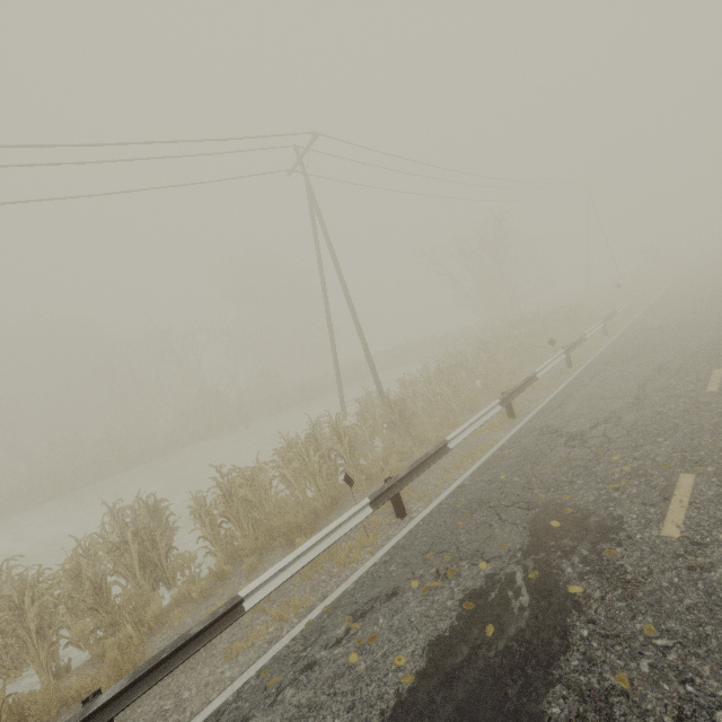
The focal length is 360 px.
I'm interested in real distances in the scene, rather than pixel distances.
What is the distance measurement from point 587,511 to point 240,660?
5343mm

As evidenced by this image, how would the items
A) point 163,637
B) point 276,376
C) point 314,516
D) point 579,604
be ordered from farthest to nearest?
point 276,376 > point 314,516 > point 163,637 > point 579,604

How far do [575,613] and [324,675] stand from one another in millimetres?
2858

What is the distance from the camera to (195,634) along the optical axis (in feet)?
14.9

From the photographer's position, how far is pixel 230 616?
191 inches

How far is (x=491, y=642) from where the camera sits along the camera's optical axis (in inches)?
149

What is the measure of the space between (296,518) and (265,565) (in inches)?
40.5

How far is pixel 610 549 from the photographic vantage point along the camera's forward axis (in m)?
4.41

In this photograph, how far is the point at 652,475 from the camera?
5.55 m

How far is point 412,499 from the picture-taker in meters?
7.84

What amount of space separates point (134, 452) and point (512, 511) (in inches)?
1181

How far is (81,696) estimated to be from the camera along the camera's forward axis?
17.6 feet

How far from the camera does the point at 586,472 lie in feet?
20.5

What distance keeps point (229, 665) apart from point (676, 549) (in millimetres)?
5870

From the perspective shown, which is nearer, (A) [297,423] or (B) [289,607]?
(B) [289,607]

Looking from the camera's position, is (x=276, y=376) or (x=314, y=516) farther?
(x=276, y=376)

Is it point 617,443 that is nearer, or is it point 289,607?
point 289,607

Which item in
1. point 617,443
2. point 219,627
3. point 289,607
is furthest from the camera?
point 617,443

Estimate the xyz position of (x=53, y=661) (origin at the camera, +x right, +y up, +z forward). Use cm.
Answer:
(-578, -566, 679)
